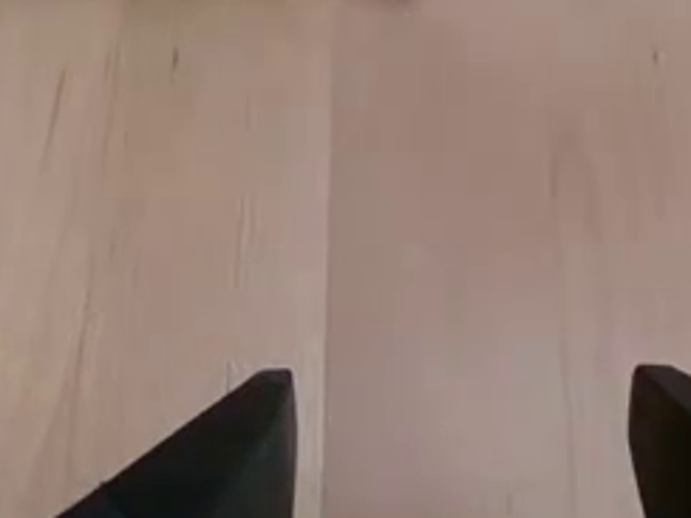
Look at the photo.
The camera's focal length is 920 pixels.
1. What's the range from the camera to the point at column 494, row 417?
6.9 in
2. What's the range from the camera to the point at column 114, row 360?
7.0 in
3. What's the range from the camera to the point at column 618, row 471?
6.8 in
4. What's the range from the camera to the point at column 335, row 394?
6.9 in
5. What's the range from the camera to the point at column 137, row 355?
7.0 in
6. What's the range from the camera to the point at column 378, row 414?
6.9 in
